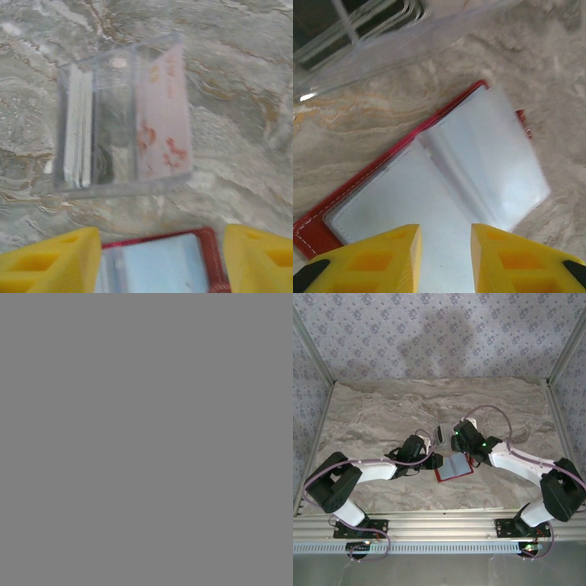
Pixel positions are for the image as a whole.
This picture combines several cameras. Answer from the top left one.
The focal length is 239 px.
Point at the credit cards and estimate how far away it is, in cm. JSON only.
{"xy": [78, 131], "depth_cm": 16.6}
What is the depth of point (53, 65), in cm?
25.1
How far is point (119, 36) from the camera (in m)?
0.248
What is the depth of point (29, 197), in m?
0.218
